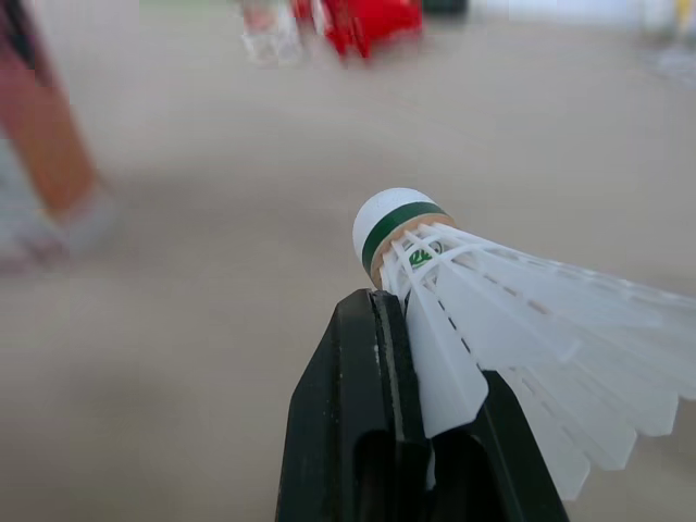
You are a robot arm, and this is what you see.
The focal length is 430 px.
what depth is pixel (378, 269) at Looks like 10.3 centimetres.
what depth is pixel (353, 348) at Looks like 6.6 centimetres.
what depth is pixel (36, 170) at Looks like 17.3 centimetres.
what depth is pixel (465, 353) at Looks like 6.7 centimetres.
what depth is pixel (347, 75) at Looks like 38.5 centimetres.
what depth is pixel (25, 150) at Looks like 16.7 centimetres.
